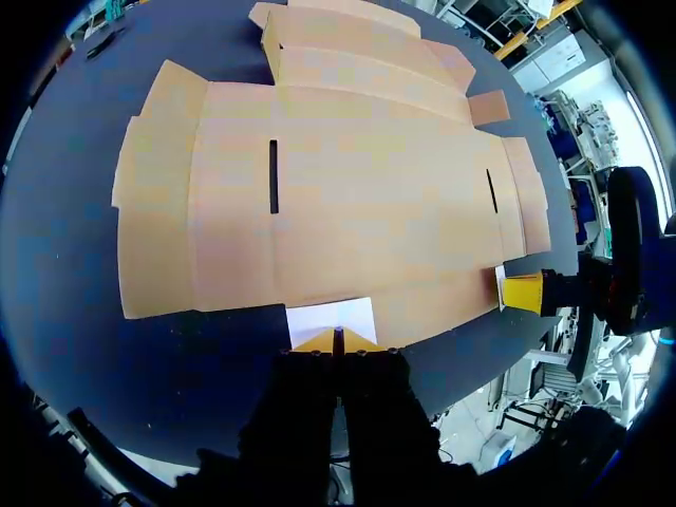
Next, the distance between the surface at <193, 287> and the box located at <338, 202>. Report lengths in mm. Roughly is fine. around 88 mm
What's the as-the-crow-flies distance from the surface at <407, 113> to the surface at <493, 319>? Report lengths in mm. Roughly is fine. around 186 mm
Is the gap between the camera and the box located at <338, 202> smaller than 66 mm? (yes/no) no
